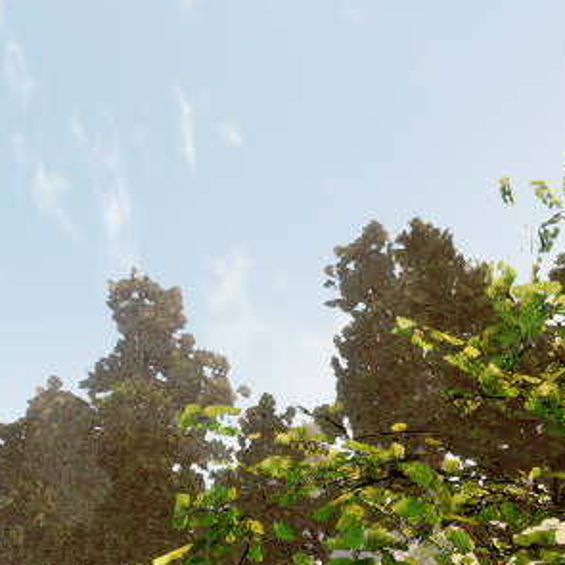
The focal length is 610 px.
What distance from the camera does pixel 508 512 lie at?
9.13 metres

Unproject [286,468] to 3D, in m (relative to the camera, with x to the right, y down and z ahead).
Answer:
(0.05, 2.85, 8.91)

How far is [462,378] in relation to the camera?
3734 centimetres

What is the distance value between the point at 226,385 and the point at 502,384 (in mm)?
60882

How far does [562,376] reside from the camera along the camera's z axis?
1071 centimetres

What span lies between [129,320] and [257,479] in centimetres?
3882

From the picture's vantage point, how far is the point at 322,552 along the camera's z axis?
41.9 meters

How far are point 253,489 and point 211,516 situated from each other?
4094cm

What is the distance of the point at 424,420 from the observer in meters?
38.9

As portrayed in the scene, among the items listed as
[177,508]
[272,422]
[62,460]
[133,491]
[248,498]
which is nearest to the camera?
[177,508]

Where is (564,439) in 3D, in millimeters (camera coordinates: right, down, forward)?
(14327, 8380, 31926)

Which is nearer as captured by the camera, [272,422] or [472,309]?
[472,309]

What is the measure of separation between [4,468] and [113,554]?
17334 millimetres

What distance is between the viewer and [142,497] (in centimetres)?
4145

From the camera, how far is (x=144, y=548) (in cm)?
4082

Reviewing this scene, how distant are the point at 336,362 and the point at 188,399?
84.1 feet

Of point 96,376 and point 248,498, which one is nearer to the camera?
point 248,498

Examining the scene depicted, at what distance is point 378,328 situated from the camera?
53881 mm

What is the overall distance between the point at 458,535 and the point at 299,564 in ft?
6.10

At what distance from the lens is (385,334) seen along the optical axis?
46.6 meters

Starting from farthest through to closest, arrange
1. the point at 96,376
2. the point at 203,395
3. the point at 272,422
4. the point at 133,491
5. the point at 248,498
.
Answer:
the point at 96,376
the point at 203,395
the point at 272,422
the point at 248,498
the point at 133,491

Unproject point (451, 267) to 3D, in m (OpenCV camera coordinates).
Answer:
(11.80, -0.50, 45.97)
